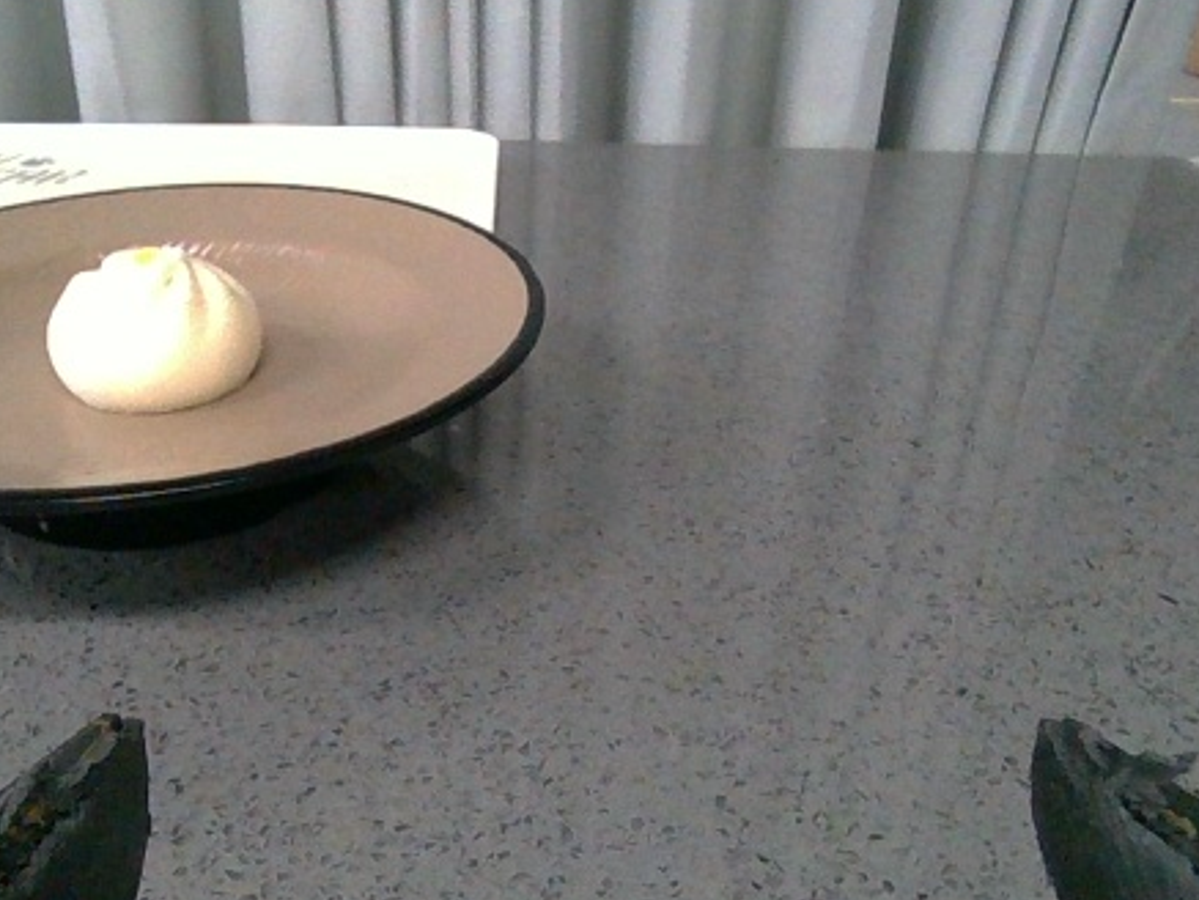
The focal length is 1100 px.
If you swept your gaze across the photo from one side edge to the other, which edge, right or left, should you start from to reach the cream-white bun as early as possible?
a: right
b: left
b
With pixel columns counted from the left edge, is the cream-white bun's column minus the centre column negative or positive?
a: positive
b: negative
b
